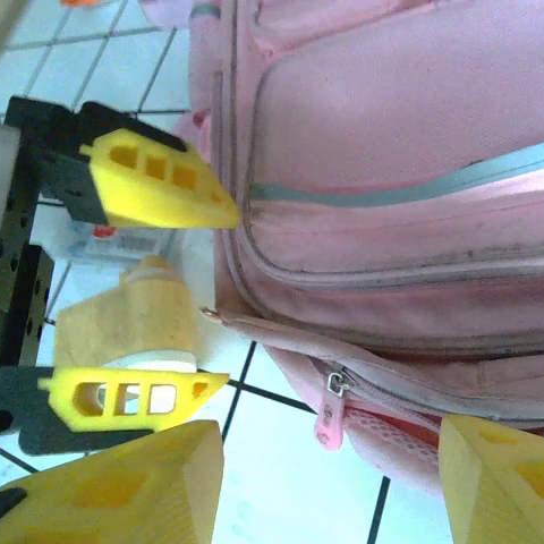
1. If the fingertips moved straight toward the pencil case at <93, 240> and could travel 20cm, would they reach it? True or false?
False.
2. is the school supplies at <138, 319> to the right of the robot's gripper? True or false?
False.
